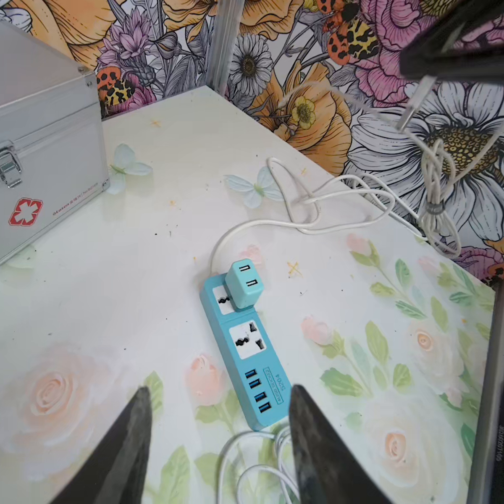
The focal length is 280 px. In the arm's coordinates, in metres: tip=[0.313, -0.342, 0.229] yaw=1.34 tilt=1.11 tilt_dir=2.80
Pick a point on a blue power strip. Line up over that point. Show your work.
Blue power strip: pixel (255, 371)
Spot straight below the gripper: (172, 444)
Gap right in the picture ≈ 0.079 m
Gap up in the picture ≈ 0.060 m
Picture right, in the arm's axes = (cos(yaw), sin(yaw)) = (cos(1.34), sin(1.34)) = (0.229, 0.973)
Picture up, in the arm's axes = (-sin(yaw), cos(yaw)) = (-0.973, 0.229)
Move = gap right × picture right + gap up × picture up = 0.079 × (0.229, 0.973) + 0.060 × (-0.973, 0.229) = (-0.040, 0.091) m
Target = tip + move = (0.313, -0.342) + (-0.040, 0.091) = (0.273, -0.251) m
Length of the move = √((-0.040)² + 0.091²) = 0.099 m
Lined up before the move (within 0.02 m)? 0.099 ≥ 0.02, so no
